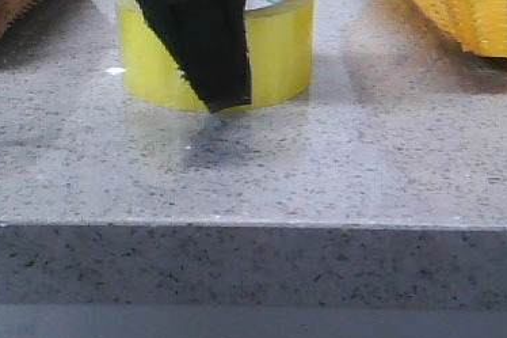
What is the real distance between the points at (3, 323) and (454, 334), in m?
0.198
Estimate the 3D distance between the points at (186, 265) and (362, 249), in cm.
6.7
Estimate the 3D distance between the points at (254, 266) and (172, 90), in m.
0.118
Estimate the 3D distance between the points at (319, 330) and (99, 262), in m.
0.103
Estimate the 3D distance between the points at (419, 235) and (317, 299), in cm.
4.7
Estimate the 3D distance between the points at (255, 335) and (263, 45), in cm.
13.8
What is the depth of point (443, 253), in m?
0.252
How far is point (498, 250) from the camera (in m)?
0.251
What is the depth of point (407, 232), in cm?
24.9
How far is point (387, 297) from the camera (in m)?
0.261
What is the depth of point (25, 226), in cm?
25.2
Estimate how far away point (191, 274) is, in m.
0.259
